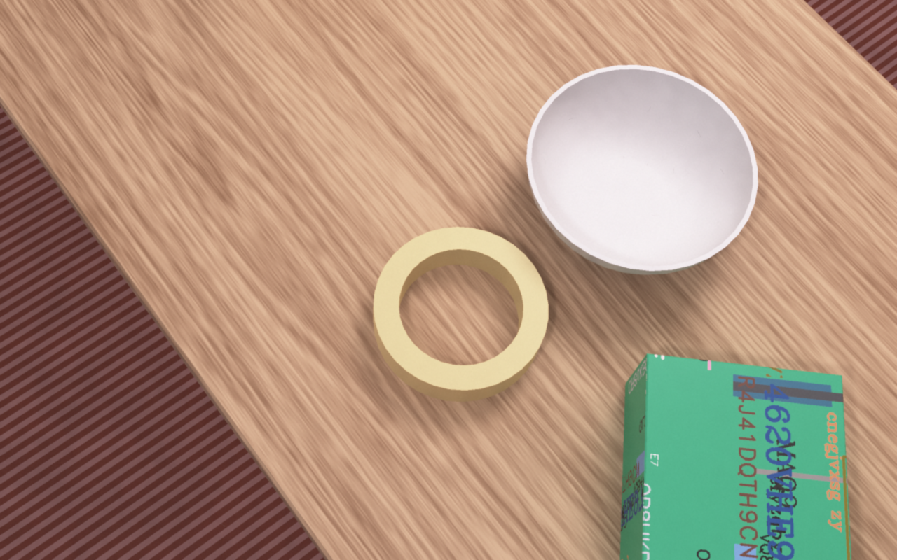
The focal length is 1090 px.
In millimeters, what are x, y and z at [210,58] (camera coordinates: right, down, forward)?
(-163, -152, 748)

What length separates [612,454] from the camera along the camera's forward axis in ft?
2.161

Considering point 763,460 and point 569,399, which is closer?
point 763,460

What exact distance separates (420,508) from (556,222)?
188 millimetres

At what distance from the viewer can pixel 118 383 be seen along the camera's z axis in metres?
1.273

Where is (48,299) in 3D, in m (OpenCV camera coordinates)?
(-0.479, 0.023, 1.308)

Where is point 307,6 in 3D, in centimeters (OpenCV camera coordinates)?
(-9.9, -19.3, 77.0)

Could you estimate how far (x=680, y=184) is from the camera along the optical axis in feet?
2.391

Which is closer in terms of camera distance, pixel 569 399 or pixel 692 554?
pixel 692 554

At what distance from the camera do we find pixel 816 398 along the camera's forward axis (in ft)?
2.030

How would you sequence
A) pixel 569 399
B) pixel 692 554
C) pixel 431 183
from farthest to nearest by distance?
1. pixel 431 183
2. pixel 569 399
3. pixel 692 554

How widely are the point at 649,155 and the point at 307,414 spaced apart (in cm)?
28.6

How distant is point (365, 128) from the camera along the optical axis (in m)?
0.735

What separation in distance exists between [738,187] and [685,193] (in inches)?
1.58

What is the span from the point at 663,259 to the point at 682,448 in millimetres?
141

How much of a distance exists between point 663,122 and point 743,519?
27.5 cm

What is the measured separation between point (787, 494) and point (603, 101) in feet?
0.923

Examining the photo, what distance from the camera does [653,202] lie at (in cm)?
72.3

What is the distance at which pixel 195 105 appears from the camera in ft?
2.405

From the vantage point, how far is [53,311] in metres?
1.302

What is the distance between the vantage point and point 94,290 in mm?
1316

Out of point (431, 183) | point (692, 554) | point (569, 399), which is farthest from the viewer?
point (431, 183)

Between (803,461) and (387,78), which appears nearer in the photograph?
(803,461)
